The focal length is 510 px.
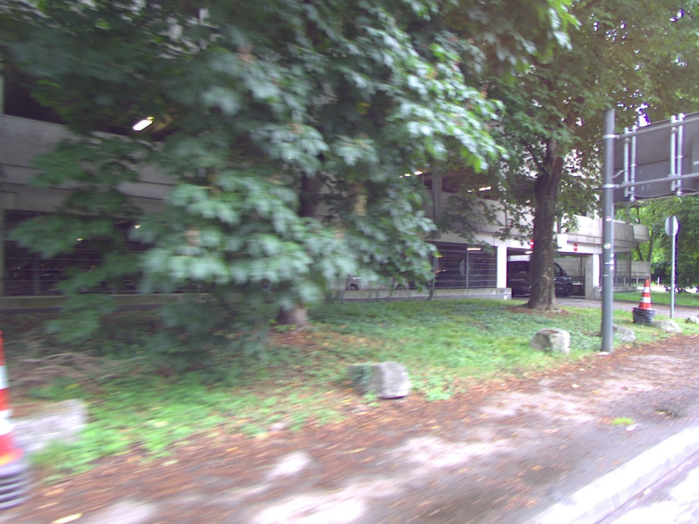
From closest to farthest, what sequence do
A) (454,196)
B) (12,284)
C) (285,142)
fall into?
(285,142) → (12,284) → (454,196)

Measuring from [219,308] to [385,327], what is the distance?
14.3 ft

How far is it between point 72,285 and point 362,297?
31.2 feet

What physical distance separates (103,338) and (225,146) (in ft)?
10.9

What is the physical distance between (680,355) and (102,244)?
9138 millimetres

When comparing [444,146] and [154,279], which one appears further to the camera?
[444,146]

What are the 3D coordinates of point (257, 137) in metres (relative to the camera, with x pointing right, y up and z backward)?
(-0.79, 1.03, -4.42)

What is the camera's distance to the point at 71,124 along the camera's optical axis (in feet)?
17.6

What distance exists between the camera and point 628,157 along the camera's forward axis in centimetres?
900

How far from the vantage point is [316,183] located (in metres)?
8.09

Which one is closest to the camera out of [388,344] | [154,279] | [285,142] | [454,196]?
[154,279]

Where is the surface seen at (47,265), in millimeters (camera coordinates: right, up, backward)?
(-5655, -67, -9630)

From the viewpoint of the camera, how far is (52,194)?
31.9 feet

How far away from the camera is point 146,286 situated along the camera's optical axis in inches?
158

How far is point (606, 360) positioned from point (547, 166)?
5854 mm

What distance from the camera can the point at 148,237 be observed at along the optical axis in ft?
15.5

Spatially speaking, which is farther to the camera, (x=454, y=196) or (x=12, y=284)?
(x=454, y=196)

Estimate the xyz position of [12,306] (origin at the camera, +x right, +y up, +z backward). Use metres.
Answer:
(-6.01, -0.77, -9.18)

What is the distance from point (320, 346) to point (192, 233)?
343cm

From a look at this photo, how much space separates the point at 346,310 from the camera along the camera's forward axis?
1134 centimetres

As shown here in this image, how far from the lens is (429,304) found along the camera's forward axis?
45.9ft

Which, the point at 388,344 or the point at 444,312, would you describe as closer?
the point at 388,344

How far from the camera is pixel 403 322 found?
385 inches
